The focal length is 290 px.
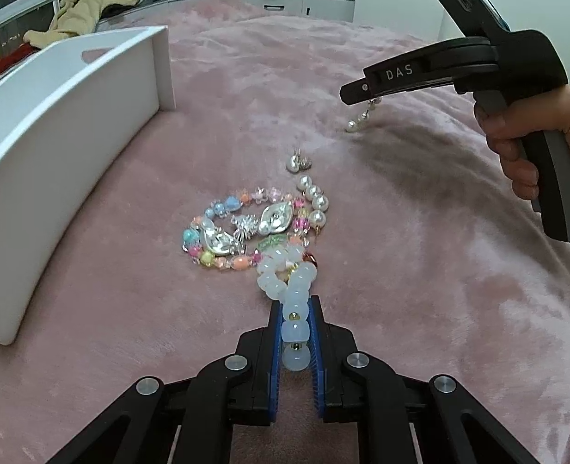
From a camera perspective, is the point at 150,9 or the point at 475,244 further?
the point at 150,9

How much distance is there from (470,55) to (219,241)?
0.181 meters

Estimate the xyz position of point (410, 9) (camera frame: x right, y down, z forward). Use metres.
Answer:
(0.519, -0.935, 0.830)

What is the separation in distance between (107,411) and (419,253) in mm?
173

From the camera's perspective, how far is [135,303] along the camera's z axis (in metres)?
0.148

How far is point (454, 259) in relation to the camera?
0.516 feet

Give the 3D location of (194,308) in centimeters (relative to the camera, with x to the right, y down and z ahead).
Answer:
(-5.0, 4.2, 14.9)

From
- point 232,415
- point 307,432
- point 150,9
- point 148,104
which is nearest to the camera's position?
point 232,415

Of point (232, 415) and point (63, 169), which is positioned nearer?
point (232, 415)

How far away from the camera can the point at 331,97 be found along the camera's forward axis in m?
0.293

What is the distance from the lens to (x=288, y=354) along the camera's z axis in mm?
102

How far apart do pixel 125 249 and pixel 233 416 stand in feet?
0.482

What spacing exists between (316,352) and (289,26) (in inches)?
26.64

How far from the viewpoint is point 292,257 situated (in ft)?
0.525

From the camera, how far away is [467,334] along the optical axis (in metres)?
0.127

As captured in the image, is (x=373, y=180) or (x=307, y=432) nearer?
(x=307, y=432)

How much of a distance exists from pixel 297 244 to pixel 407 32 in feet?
4.126

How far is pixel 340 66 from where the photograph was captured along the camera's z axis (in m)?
0.363

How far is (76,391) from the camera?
111 mm

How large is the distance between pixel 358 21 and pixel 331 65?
3.098 feet

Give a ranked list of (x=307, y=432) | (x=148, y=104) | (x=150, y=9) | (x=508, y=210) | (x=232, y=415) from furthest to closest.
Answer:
(x=150, y=9) → (x=148, y=104) → (x=508, y=210) → (x=307, y=432) → (x=232, y=415)

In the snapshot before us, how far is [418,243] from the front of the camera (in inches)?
6.59

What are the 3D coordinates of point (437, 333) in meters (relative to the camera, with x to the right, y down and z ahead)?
(0.082, 0.055, 0.130)
